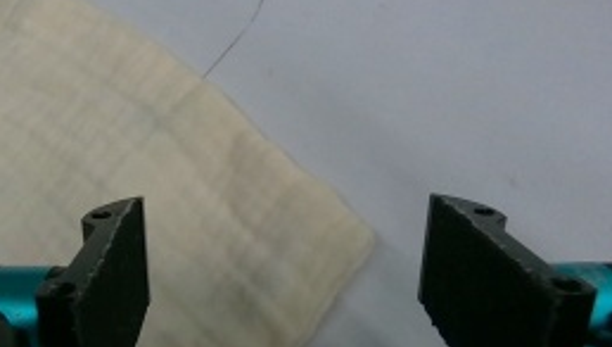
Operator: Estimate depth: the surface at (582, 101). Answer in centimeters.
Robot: around 14.3 cm
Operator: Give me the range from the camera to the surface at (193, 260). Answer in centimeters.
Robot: around 12.7 cm
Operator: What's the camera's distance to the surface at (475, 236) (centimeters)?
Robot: around 8.4 cm
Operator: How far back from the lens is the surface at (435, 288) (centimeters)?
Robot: around 9.5 cm
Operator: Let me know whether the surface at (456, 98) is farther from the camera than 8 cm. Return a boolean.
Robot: true
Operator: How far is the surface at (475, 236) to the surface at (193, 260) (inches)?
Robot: around 2.8 in
